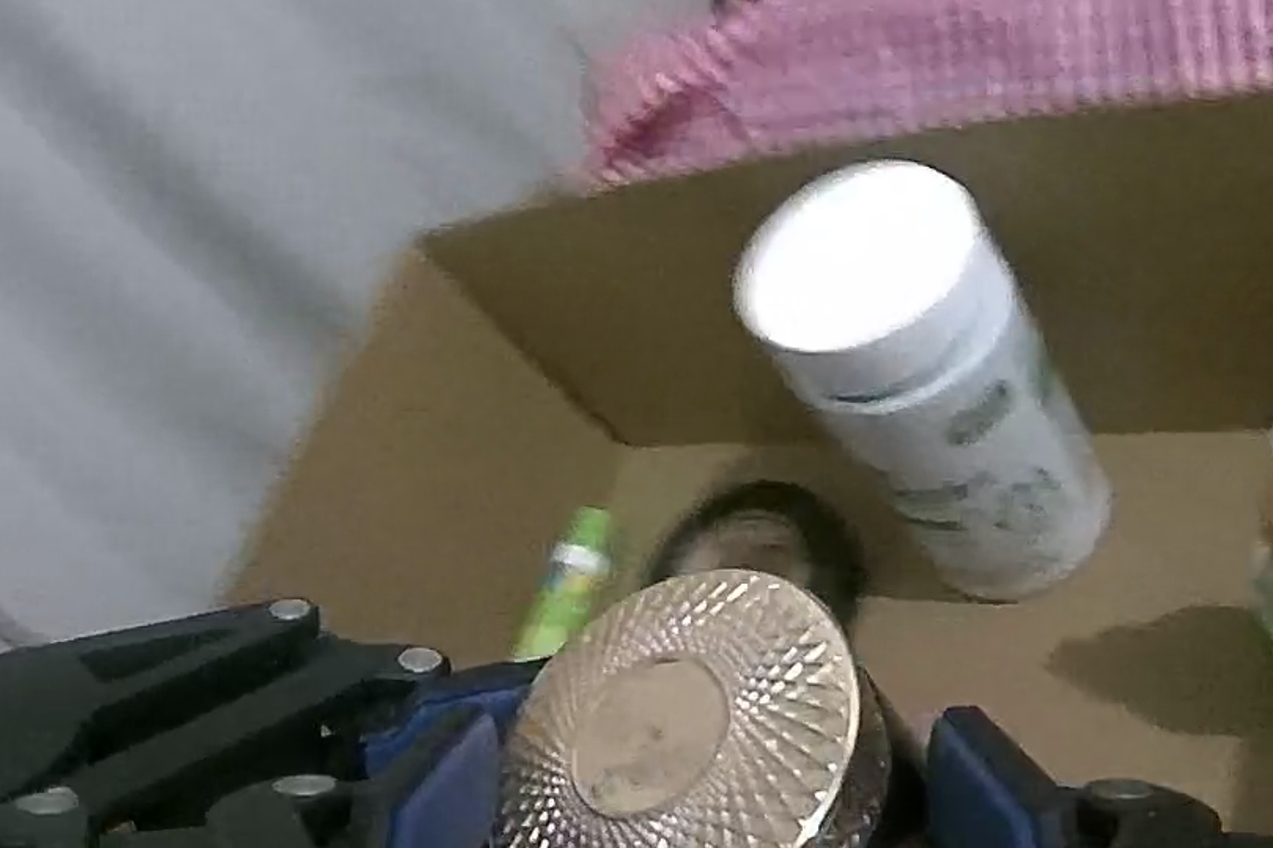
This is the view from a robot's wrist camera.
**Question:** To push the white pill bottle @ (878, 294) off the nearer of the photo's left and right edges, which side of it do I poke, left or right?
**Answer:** left

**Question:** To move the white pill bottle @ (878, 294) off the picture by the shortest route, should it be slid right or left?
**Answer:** right

